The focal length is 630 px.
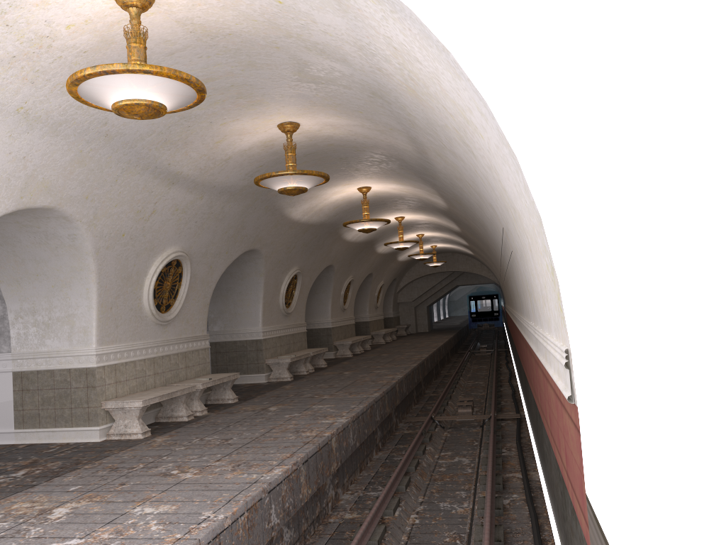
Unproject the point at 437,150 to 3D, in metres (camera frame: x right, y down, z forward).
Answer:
(0.84, -1.38, 7.10)

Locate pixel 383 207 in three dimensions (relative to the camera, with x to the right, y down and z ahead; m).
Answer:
(0.53, -1.64, 15.90)

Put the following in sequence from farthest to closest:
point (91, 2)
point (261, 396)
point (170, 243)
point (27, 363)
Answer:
point (261, 396) > point (170, 243) > point (27, 363) > point (91, 2)

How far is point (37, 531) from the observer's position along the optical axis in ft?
15.5

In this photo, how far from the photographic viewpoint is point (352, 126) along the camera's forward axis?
8302mm

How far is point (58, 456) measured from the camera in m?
7.46

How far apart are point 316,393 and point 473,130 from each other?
324 inches

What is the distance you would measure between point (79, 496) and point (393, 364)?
11240 mm

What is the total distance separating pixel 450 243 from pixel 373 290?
378cm

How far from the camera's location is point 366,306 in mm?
25946

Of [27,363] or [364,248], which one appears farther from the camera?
[364,248]

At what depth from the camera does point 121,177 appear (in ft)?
25.1

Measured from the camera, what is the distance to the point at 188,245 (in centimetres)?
1020

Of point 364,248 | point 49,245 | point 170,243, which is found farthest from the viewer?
point 364,248

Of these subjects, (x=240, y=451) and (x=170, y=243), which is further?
(x=170, y=243)

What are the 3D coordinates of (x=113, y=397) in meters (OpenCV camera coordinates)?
(-3.43, 1.71, 8.63)

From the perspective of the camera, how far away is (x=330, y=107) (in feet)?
24.7

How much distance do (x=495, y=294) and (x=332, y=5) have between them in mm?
37844

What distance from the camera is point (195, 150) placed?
8.25 meters

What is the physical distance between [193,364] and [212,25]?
6886 mm

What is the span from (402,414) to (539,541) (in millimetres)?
7704

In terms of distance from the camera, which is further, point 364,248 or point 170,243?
point 364,248

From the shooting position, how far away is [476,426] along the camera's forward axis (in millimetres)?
13222
